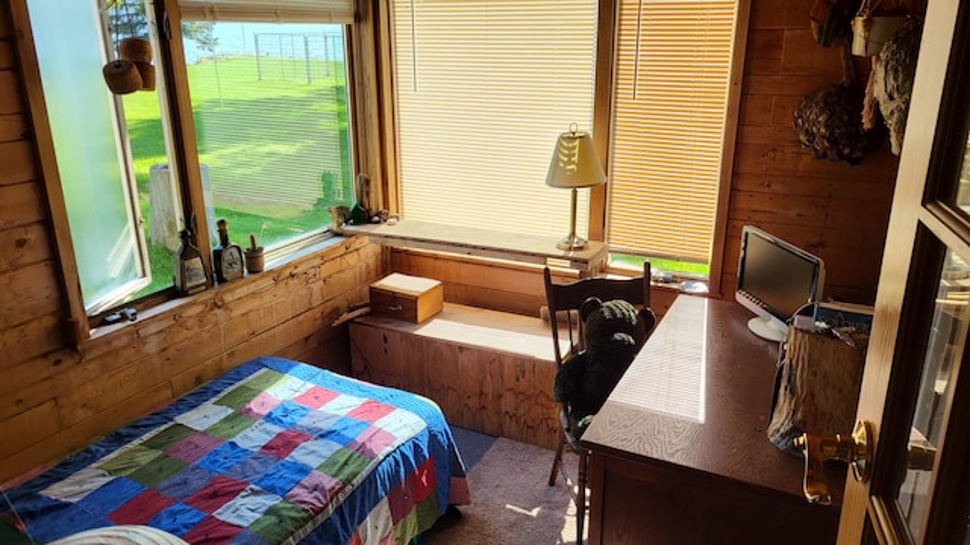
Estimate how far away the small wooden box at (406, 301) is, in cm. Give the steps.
Endpoints: (368, 290), (443, 302)
True span ≈ 38.1 cm
Apparent span = √((443 − 368)² + (302 − 290)²) = 76 px
Focal length ≈ 680 px
Depth = focal length × true span / apparent span = 680 × 38.1 / 76 = 340.9 cm
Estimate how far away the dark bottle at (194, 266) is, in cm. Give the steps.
Endpoints: (180, 230), (199, 292)
True span ≈ 25.0 cm
Apparent span = √((199 − 180)² + (292 − 230)²) = 65 px
Depth = focal length × true span / apparent span = 680 × 25.0 / 65 = 261.5 cm
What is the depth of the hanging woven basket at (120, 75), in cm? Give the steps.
Endpoints: (103, 77), (142, 77)
True span ≈ 12.5 cm
Apparent span = 142 − 103 = 39 px
Depth = focal length × true span / apparent span = 680 × 12.5 / 39 = 217.9 cm
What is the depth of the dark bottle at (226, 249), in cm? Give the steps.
Endpoints: (222, 218), (229, 281)
True span ≈ 26.2 cm
Apparent span = √((229 − 222)² + (281 − 218)²) = 63 px
Depth = focal length × true span / apparent span = 680 × 26.2 / 63 = 282.8 cm
